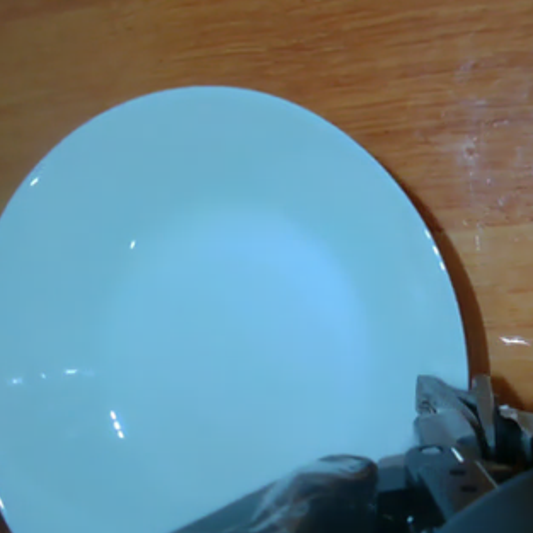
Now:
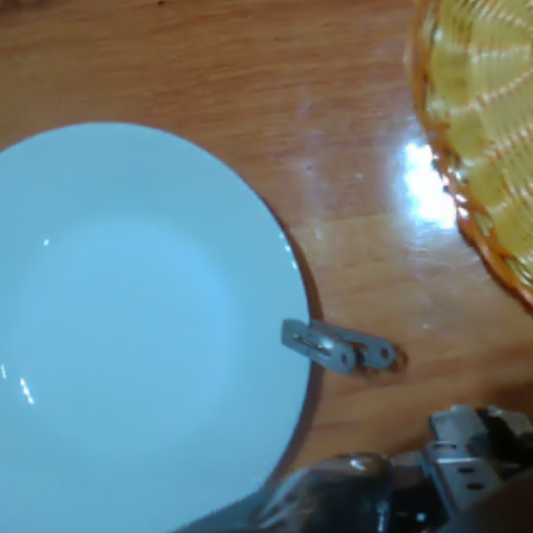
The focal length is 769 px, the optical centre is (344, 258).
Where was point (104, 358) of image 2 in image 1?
[195, 382]
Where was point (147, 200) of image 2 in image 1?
[253, 186]
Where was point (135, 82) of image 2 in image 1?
[249, 33]
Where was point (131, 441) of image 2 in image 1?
[222, 491]
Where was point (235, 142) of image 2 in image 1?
[371, 113]
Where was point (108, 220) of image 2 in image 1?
[206, 210]
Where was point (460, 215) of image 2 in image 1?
out of view
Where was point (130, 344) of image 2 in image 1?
[226, 369]
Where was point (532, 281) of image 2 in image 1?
out of view
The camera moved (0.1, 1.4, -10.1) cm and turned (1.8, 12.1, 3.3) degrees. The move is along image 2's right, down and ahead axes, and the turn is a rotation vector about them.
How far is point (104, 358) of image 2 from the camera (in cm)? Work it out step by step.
In image 1: (195, 382)
Lens distortion: small
Corrected for the turn = (195, 382) rotated by (-1.8, -12.1, -3.3) degrees = (24, 430)
Shift in x = 24 - 104 = -80 px
Pixels from centre = 24 - 344 = -320 px
Depth = (focal length * move right - pixels from centre * move ahead) / shift = (769 * 0.1 - (-320) * (-10.1)) / (-80) = (76.9 - 3232) / (-80) = -3155.1 / (-80) = 39.4 cm
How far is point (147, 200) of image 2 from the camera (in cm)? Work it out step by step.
In image 1: (253, 186)
Lens distortion: small
Corrected for the turn = (253, 186) rotated by (-1.8, -12.1, -3.3) degrees = (78, 218)
Shift in x = 78 - 147 = -69 px
Pixels from centre = 78 - 344 = -266 px
Depth = (focal length * move right - pixels from centre * move ahead) / shift = (769 * 0.1 - (-266) * (-10.1)) / (-69) = (76.9 - 2686.6) / (-69) = -2609.7 / (-69) = 37.8 cm
